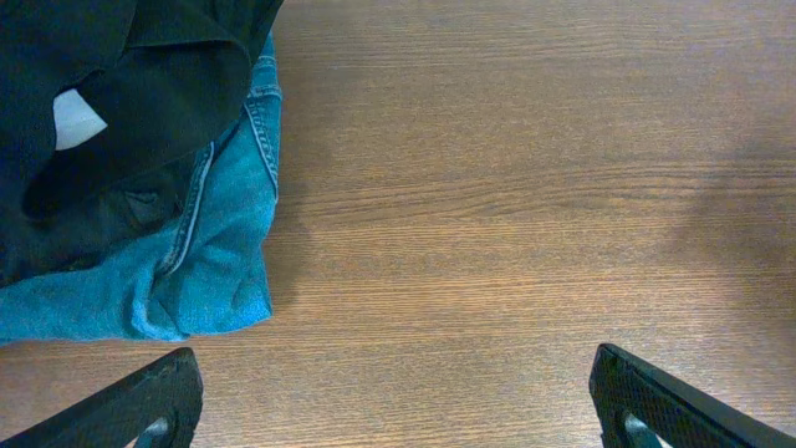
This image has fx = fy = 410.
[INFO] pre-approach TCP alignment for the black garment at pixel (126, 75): Left 15.8 centimetres and up 4.8 centimetres.
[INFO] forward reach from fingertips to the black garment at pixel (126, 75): 17.5 centimetres.
